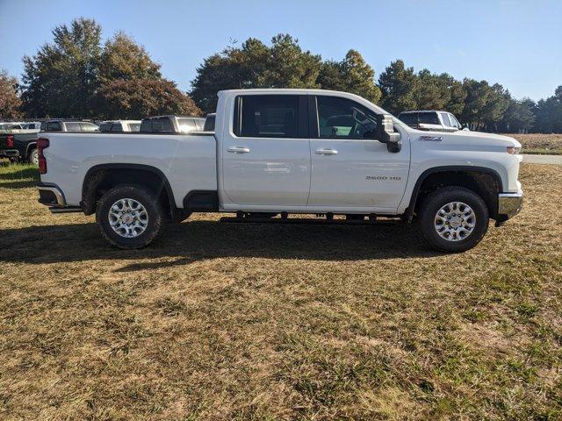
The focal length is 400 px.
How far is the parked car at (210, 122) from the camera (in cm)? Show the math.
Endpoints: (211, 113), (208, 131)
Real size ≈ 31.7 cm
Size in pixels = sqrt((211 - 208)^2 + (131 - 113)^2) = 18 px
Depth = focal length * real size / size in pixels = 400 * 31.7 / 18 = 704.4 cm
